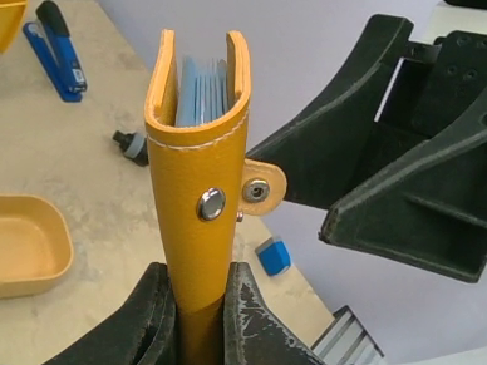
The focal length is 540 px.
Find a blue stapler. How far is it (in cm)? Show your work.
Position in the image: (47, 33)
Edge pixels: (36, 11), (81, 100)
Size in pixels = √((81 - 36)² + (100 - 11)²) = 100 px
Actual size ≈ 14.7 cm
Distance = focal length × actual size / size in pixels = 540 × 14.7 / 100 = 79.4 cm
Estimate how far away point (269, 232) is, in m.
0.89
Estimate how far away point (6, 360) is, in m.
0.51
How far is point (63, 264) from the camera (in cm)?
57.9
